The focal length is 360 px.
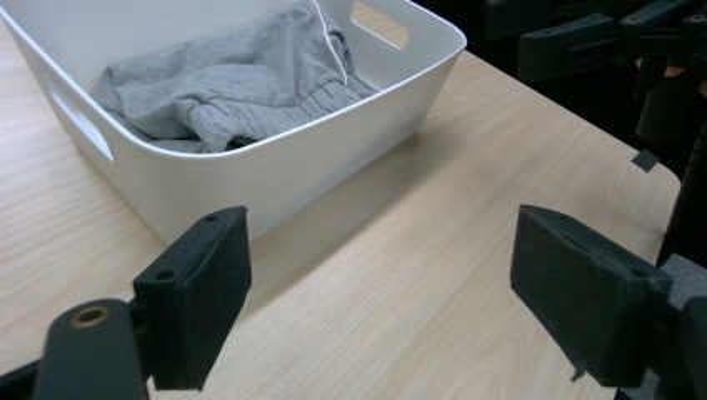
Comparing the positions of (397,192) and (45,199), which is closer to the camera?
(45,199)

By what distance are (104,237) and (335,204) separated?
0.15 m

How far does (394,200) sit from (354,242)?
0.06 m

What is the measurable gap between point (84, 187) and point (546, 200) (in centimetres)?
36.7

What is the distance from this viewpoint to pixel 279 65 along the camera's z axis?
314mm

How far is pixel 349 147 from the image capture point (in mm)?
237

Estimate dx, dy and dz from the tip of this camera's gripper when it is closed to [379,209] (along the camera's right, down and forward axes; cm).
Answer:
(1.1, 0.1, 16.7)

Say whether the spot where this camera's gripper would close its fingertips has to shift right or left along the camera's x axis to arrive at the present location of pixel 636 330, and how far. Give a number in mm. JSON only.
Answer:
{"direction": "right", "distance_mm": 40}

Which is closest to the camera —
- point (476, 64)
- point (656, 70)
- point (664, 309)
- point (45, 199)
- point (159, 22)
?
point (664, 309)

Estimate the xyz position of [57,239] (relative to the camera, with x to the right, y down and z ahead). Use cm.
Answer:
(-17.0, 2.3, 20.7)

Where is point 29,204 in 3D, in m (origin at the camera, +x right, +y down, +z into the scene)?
(-0.196, 0.003, 0.217)

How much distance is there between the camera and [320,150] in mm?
207

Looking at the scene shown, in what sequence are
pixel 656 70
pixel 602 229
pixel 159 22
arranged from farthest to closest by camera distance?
pixel 602 229
pixel 159 22
pixel 656 70

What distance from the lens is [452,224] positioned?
0.938 ft

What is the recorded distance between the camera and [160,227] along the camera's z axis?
0.666 ft

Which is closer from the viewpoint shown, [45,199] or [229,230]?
[229,230]

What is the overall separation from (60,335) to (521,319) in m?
0.25

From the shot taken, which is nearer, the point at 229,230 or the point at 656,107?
the point at 229,230

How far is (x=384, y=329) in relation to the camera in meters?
0.21

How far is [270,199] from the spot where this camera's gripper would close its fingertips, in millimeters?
109

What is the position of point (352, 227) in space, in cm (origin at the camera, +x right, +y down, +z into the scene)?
(0.1, 2.0, 26.1)

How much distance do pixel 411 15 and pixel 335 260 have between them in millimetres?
232

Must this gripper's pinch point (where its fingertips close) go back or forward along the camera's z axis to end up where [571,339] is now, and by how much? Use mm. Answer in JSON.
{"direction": "back", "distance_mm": 38}

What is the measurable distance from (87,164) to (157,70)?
92 mm

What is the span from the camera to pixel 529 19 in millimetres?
228

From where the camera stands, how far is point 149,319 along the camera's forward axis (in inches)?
2.35

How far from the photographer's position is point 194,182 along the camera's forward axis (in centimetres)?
15.8
